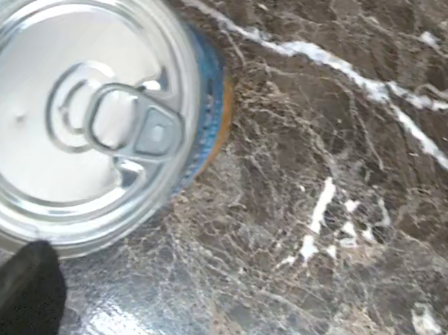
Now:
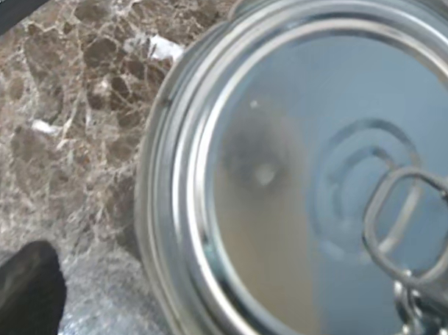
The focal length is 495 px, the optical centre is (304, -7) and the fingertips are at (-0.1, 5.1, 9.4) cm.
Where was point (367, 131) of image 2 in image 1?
[76, 73]
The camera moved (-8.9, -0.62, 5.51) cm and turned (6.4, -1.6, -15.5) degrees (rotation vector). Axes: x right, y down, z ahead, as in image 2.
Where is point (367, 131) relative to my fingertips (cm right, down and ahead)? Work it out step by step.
Same point in image 1: (76, 73)
Lens distortion: small
Corrected for the turn = (76, 73) rotated by (-6.4, 1.6, 15.5) degrees = (68, 66)
Parallax in x = 68 - 367 = -299 px
Pixels from centre = 68 - 304 = -236 px
Depth = (focal length * move right - pixels from centre * move ahead) / parallax = (495 * (-8.9) - (-236) * 5.51) / (-299) = (-4405.5 - (-1300.36)) / (-299) = -3105.14 / (-299) = 10.4 cm
Right of the camera ≈ 1.3 cm
Down from the camera ≈ 2.7 cm
Offset = (right, down, depth) - fingertips = (1.3, 2.7, 10.4) - (-0.1, 5.1, 9.4) = (1.4, -2.4, 1.0) cm
If I closed now, would that point be between the fingertips? no
